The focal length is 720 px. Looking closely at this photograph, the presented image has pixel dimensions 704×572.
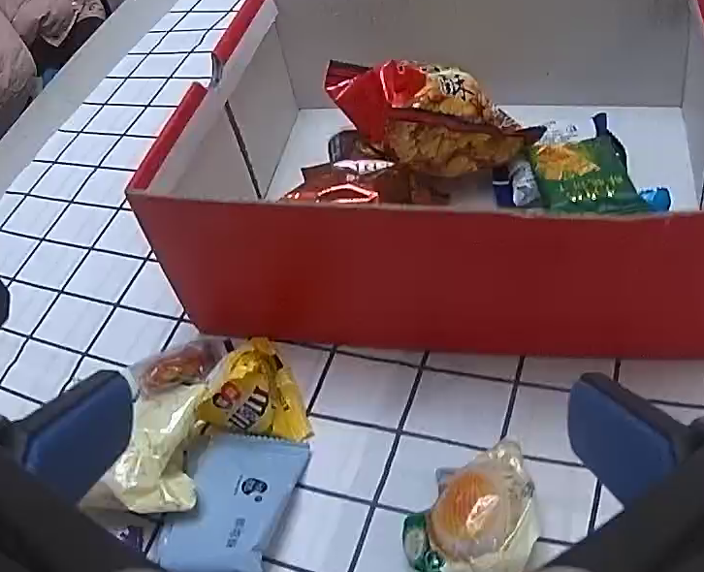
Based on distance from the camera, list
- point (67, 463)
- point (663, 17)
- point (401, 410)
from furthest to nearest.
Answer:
point (663, 17)
point (401, 410)
point (67, 463)

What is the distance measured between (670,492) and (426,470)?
0.254 m

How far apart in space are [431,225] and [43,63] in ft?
3.553

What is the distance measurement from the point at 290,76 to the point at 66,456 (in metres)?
0.428

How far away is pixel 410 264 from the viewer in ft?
0.999

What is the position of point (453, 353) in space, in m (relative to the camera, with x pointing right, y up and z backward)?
(0.051, -0.034, -0.360)

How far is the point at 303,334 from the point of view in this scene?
0.375 m

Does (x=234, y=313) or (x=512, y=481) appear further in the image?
(x=234, y=313)

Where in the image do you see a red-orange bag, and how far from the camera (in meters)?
(428, 119), 0.379 meters

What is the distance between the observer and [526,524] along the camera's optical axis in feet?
0.864

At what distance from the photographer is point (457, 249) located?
28.9cm

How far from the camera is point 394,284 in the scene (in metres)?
0.319

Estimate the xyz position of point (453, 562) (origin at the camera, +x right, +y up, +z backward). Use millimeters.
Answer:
(39, -108, -264)

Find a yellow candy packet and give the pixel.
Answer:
[258,396]

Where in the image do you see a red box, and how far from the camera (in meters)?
[457,274], 0.303 meters

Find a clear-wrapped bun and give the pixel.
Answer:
(476, 512)

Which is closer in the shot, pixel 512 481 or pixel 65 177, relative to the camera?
pixel 512 481

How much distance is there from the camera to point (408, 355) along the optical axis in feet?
1.199

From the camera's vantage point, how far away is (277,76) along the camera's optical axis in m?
0.475

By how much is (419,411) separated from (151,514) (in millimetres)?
135

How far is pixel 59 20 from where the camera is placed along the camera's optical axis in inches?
42.96

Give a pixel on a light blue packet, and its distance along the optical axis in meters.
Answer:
[234,507], 0.306 meters
